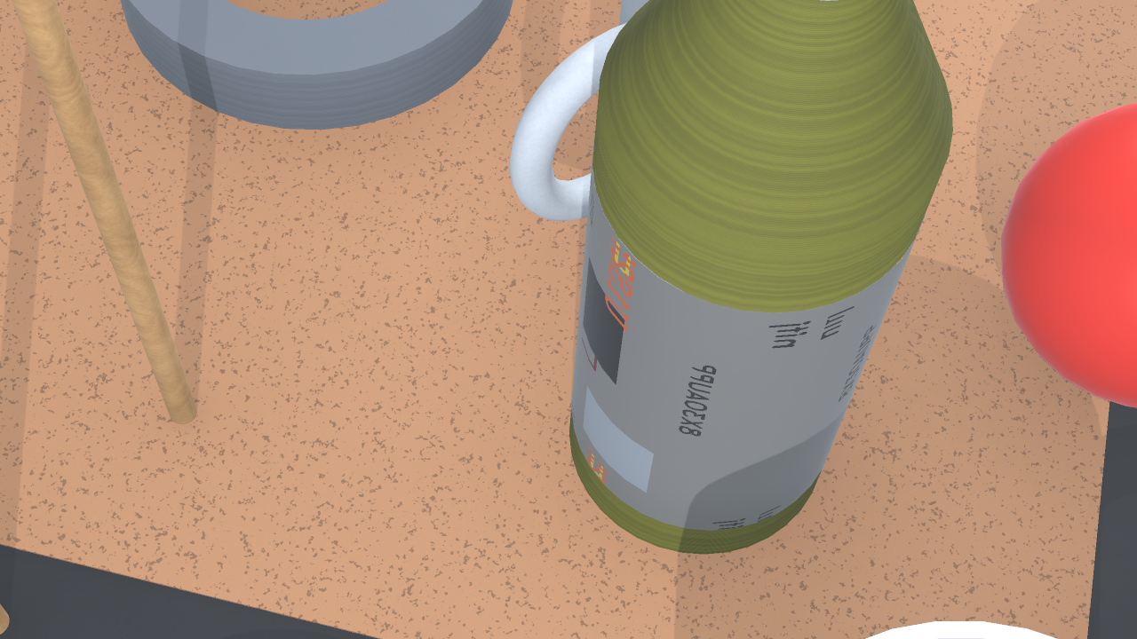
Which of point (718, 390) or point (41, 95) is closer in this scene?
point (718, 390)

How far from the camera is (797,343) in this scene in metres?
0.31

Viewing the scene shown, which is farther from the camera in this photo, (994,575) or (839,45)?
(994,575)

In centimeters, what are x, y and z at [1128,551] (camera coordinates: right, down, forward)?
(13.3, 5.5, 40.6)

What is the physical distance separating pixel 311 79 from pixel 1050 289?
0.19 metres

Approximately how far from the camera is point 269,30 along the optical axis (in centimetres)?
44.2

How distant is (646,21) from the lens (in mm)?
289

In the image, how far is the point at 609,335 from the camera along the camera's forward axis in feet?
1.11

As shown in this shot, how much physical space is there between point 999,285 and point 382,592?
176 mm

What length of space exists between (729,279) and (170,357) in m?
0.15

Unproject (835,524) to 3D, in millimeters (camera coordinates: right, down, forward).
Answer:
(63, 49, 406)

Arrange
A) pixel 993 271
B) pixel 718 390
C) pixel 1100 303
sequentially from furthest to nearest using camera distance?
pixel 993 271 → pixel 1100 303 → pixel 718 390

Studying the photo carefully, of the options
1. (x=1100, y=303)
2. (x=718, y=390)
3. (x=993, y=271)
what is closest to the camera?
(x=718, y=390)

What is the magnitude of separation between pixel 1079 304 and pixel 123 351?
0.23 metres

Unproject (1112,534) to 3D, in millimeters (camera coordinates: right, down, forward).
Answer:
(130, 51, 408)

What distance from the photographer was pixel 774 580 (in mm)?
399

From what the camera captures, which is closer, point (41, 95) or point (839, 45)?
point (839, 45)

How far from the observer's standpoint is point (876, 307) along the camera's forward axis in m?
0.32

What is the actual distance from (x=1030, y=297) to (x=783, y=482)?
76mm

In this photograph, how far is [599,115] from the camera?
0.30m

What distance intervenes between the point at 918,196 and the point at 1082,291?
0.11 metres

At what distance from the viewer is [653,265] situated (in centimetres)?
30.2

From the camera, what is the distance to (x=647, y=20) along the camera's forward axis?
0.947 ft
